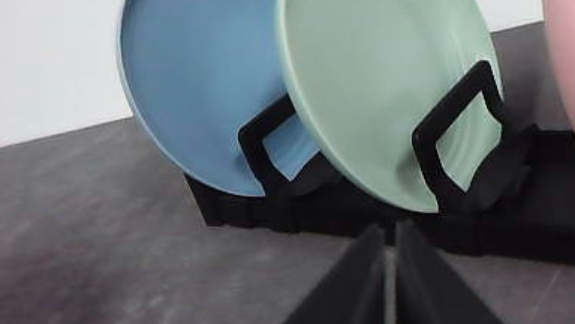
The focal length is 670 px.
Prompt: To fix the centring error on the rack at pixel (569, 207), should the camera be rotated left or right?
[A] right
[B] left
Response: A

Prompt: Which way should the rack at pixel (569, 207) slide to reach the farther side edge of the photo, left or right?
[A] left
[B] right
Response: A

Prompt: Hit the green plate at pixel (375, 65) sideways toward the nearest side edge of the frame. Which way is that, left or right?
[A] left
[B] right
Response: B

